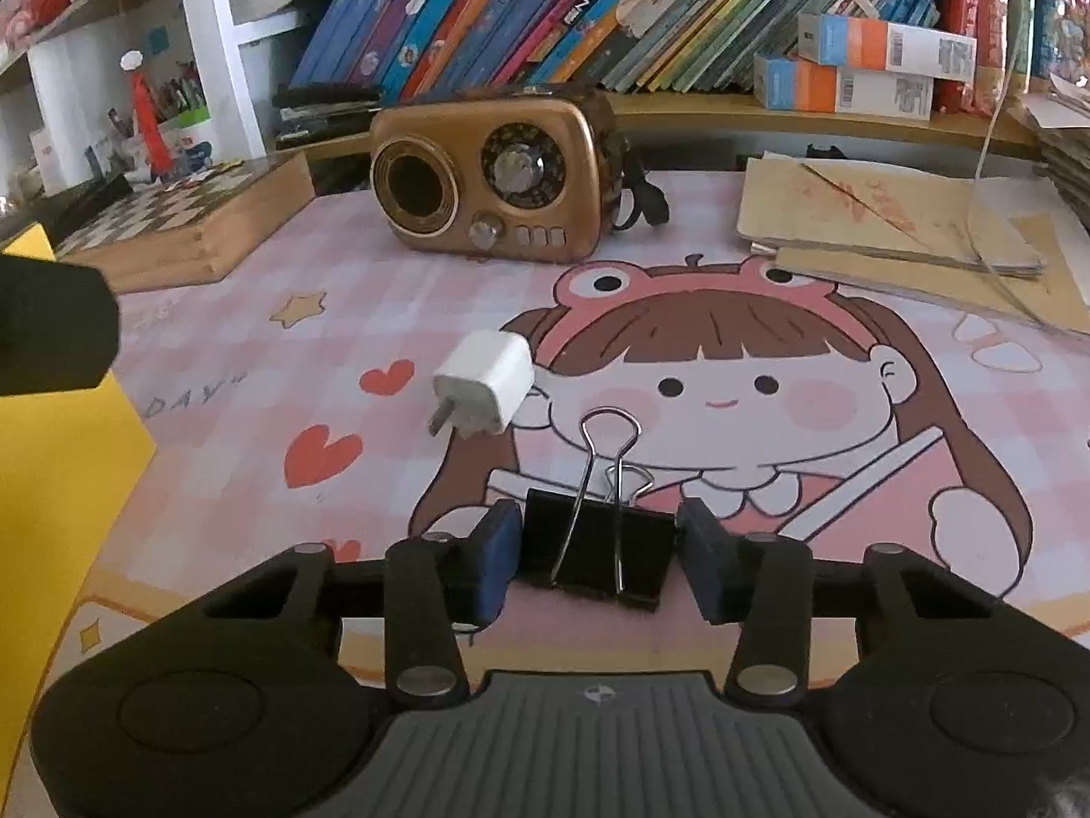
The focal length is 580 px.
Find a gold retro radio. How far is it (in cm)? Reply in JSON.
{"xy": [493, 168], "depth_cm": 27.3}
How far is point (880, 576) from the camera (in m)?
0.07
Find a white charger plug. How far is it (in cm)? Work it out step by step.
Location: (485, 383)
Endpoints: (479, 432), (487, 330)
Size in the image = sqrt((487 - 479)^2 + (432 - 330)^2) = 102 px
True size ≈ 3.7 cm
Distance = focal length * true size / size in the image = 580 * 3.7 / 102 = 21.0 cm
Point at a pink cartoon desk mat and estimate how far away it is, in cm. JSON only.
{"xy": [773, 402], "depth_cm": 20.8}
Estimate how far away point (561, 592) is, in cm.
15.5
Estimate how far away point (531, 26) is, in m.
0.43
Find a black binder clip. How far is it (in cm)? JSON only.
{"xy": [598, 545], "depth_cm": 16.0}
